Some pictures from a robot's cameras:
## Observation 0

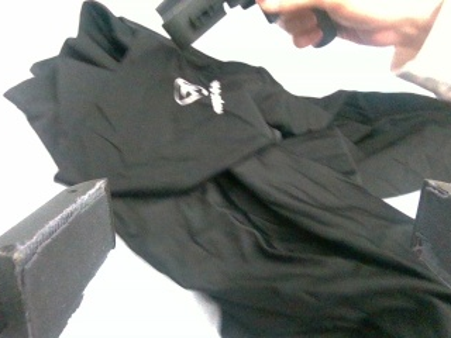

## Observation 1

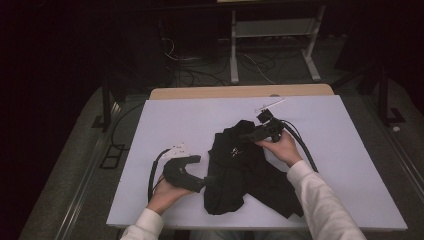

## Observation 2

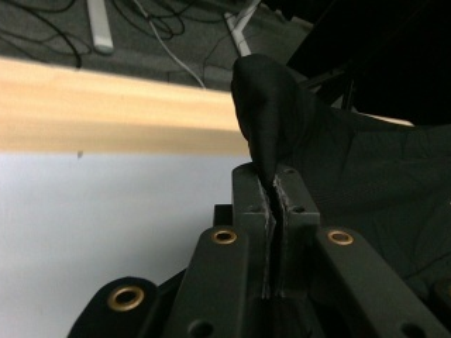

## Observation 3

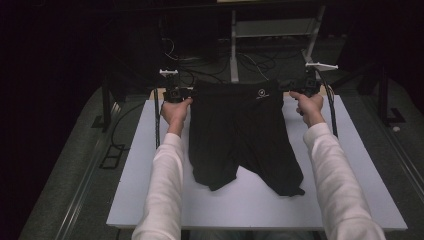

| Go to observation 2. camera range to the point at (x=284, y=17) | 210.8 cm. |
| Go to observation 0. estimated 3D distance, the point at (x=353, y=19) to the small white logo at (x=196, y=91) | 12.9 cm. |
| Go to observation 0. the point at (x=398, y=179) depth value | 24.9 cm. |
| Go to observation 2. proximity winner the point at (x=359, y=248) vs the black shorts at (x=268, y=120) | The point at (x=359, y=248). |
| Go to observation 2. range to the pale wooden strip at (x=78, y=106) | 25.1 cm. |
